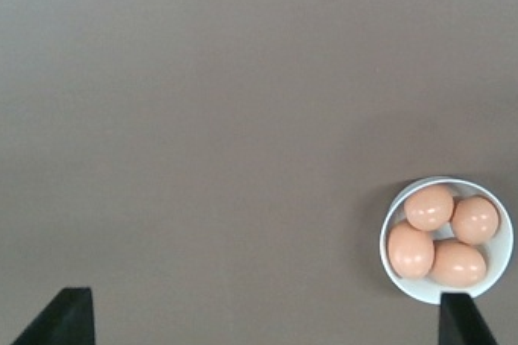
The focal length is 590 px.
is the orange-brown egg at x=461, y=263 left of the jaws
no

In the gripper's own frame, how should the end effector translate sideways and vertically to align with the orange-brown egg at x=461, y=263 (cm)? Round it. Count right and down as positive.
[15, 13]

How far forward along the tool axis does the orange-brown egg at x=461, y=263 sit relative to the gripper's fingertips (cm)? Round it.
34

